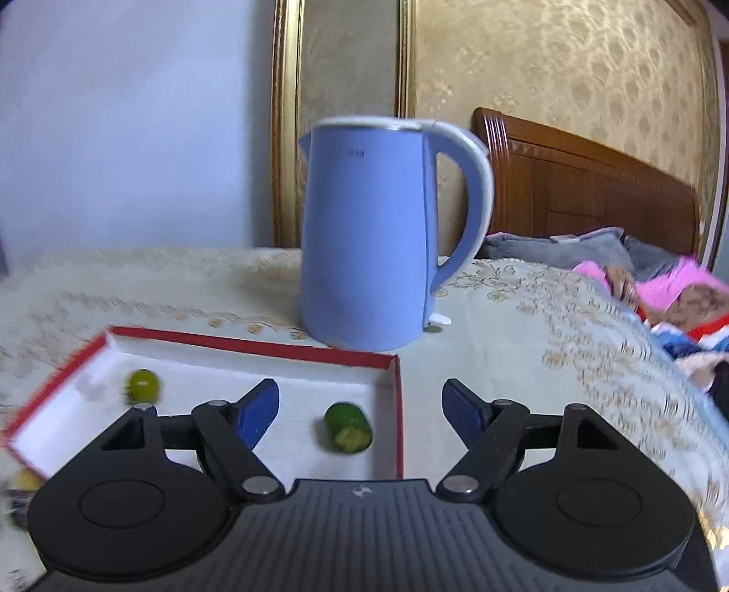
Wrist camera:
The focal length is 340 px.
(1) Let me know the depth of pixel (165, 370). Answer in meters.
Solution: 0.298 meters
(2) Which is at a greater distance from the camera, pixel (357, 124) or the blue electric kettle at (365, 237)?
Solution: The blue electric kettle at (365, 237)
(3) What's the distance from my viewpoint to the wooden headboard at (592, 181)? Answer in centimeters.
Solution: 105.0 centimeters
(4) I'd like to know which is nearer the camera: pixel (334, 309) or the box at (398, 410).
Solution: The box at (398, 410)
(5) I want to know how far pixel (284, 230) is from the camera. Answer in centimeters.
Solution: 96.2 centimeters
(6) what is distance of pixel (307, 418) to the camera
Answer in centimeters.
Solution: 26.1 centimeters
